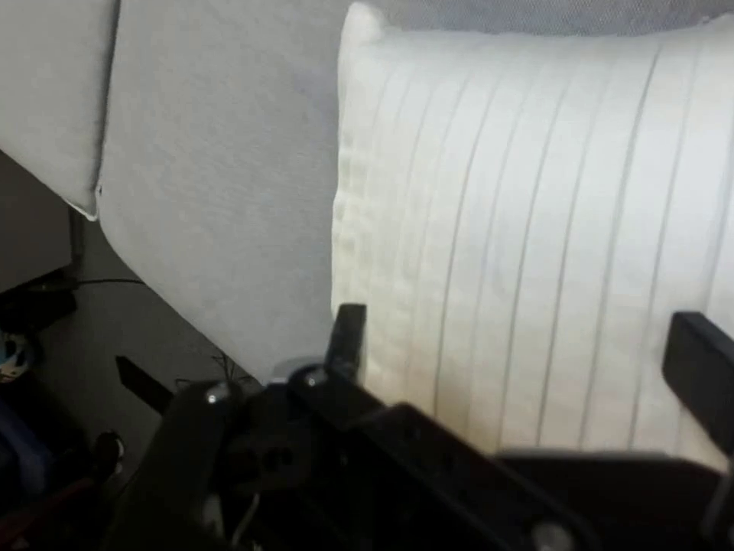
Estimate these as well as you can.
| the spot at pixel <185, 130> to the spot at pixel <445, 498> depth separation (mm) | 383 |
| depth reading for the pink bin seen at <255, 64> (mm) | pink bin not found |
| the ribbed white throw pillow seen at <556, 230> z-depth (mm) | 176 |
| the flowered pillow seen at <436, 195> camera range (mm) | not in this picture |
| distance camera to the spot at pixel <269, 197> (mm) | 433 |
